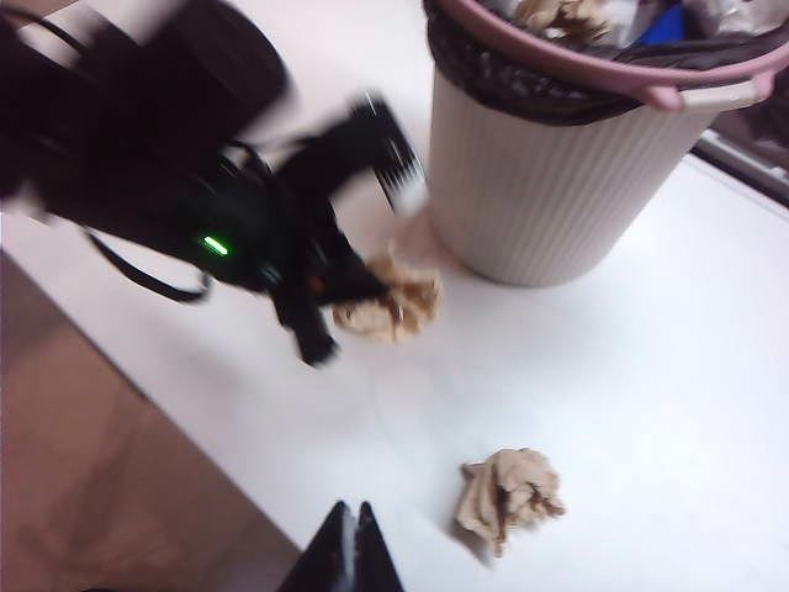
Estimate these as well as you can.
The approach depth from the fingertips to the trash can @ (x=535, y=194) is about 31.4 cm.
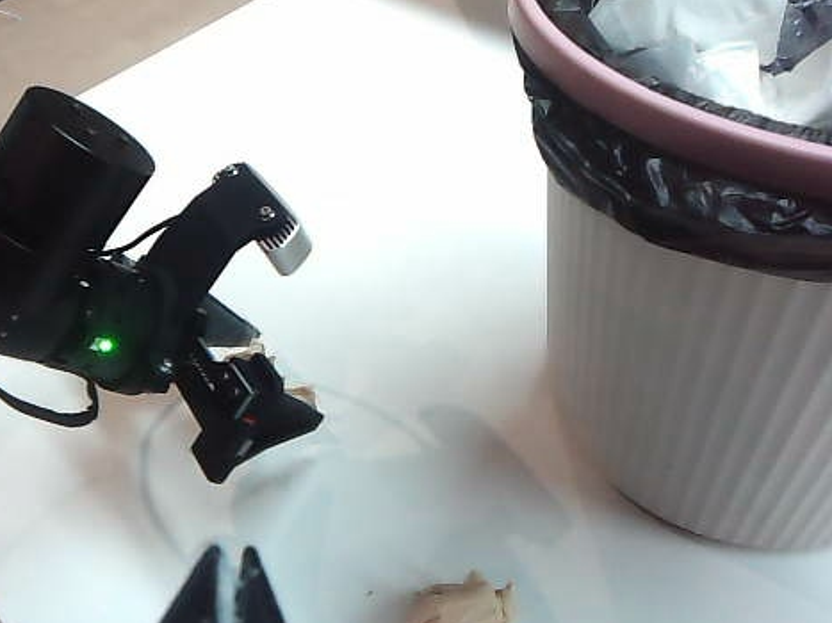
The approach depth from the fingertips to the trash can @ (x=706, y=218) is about 13.7 cm.
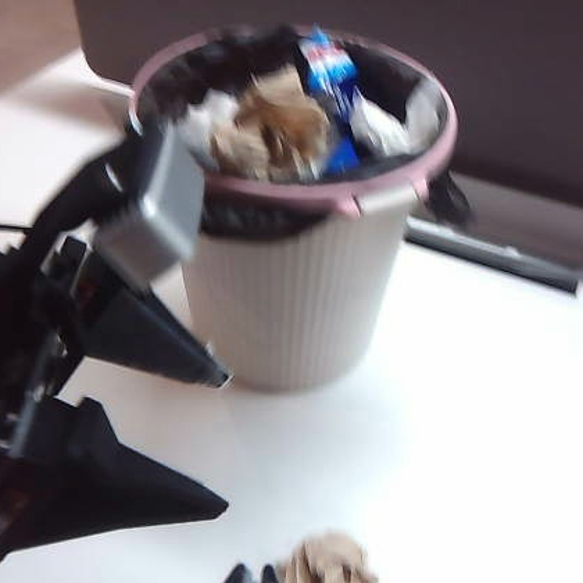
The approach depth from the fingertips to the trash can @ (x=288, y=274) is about 36.2 cm.
